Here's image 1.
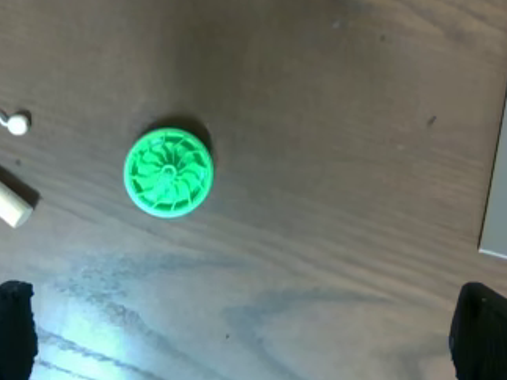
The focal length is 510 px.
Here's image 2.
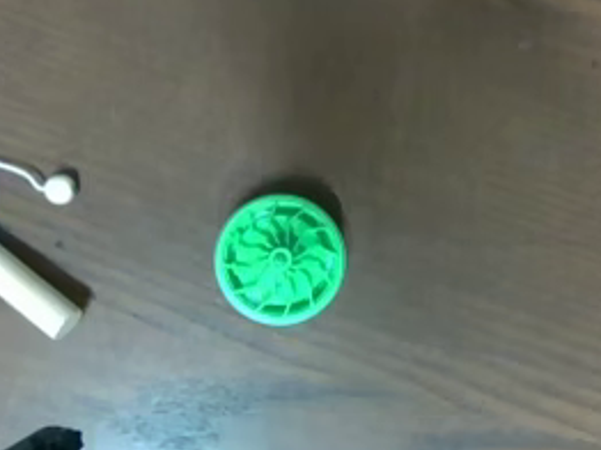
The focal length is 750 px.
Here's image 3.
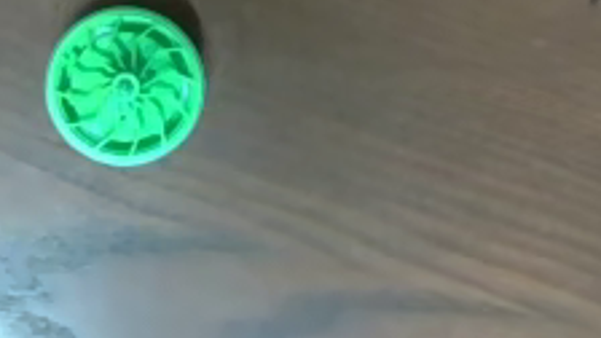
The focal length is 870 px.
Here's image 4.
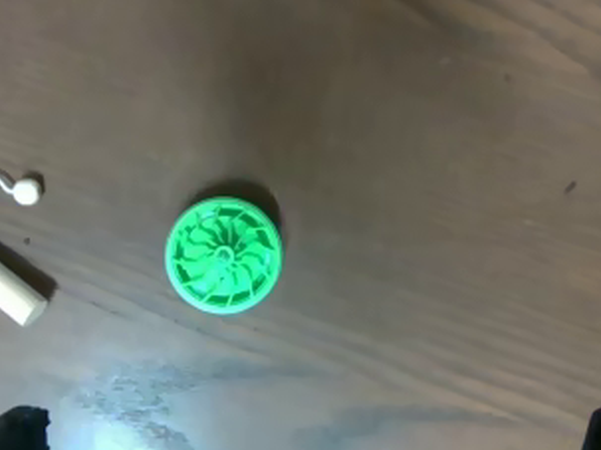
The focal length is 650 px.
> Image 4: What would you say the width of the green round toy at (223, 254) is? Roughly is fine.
Measured across, the green round toy at (223, 254) comes to 52 millimetres.
